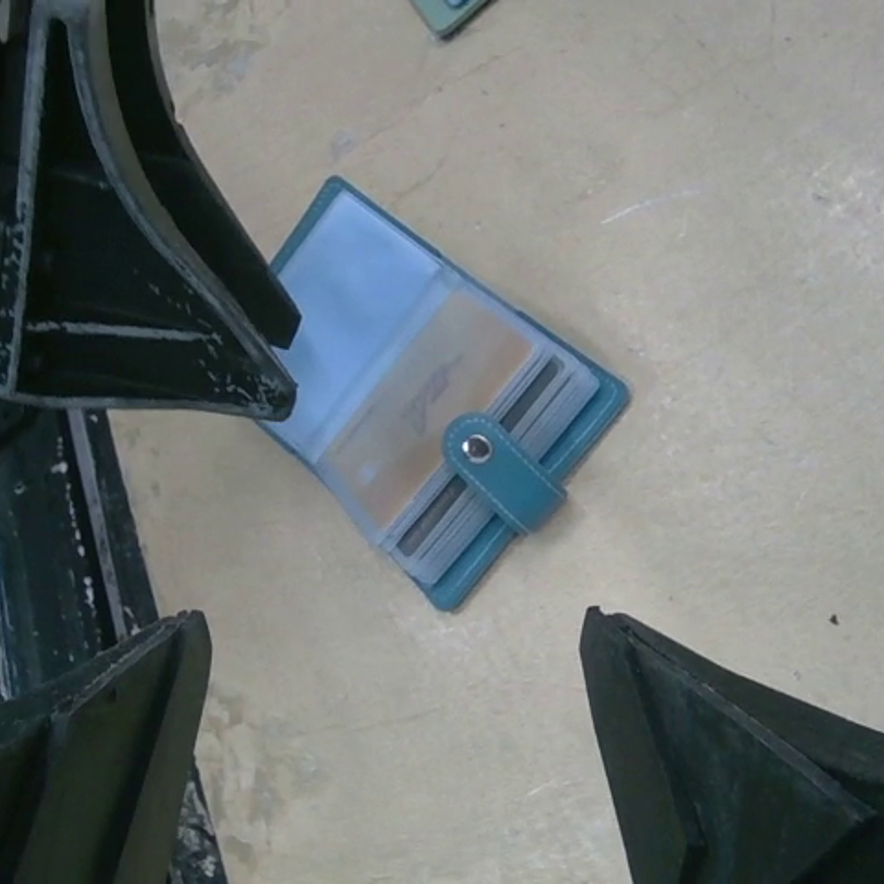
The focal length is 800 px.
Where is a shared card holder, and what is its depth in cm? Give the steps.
Pixel: (453, 409)
Opposite edges: (336, 492), (484, 288)
Apparent size = √((484 − 336)² + (492 − 288)²) = 252 px
True size ≈ 9.7 cm
Depth = focal length × true size / apparent size = 800 × 9.7 / 252 = 30.8 cm
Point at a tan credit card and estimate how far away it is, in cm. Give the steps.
Pixel: (470, 348)
Opposite edges: (350, 494), (504, 311)
Apparent size = √((504 − 350)² + (494 − 311)²) = 239 px
True size ≈ 9.0 cm
Depth = focal length × true size / apparent size = 800 × 9.0 / 239 = 30.1 cm
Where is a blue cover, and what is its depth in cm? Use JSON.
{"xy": [336, 369], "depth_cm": 33.0}
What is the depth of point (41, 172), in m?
0.18
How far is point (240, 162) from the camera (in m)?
0.42
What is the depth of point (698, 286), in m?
0.28
